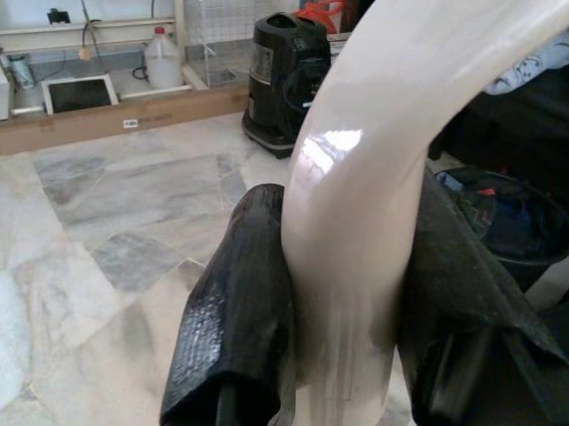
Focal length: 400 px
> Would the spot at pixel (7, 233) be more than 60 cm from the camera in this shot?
Yes.
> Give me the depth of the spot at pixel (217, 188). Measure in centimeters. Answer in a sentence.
The z-distance from the camera to the spot at pixel (217, 188) is 123.4 cm.
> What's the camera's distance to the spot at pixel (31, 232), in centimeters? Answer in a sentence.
The distance between the lens and the spot at pixel (31, 232) is 105.8 cm.
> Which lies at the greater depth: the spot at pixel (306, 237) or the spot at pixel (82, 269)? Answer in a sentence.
Between the spot at pixel (306, 237) and the spot at pixel (82, 269), the object deeper in the scene is the spot at pixel (82, 269).
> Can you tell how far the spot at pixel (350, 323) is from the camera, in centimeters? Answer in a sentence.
The photo places the spot at pixel (350, 323) at a depth of 6.8 cm.
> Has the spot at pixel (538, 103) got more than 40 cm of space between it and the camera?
Yes.
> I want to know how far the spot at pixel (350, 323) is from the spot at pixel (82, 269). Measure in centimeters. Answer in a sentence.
The segment joining the spot at pixel (350, 323) and the spot at pixel (82, 269) has a length of 103.7 cm.
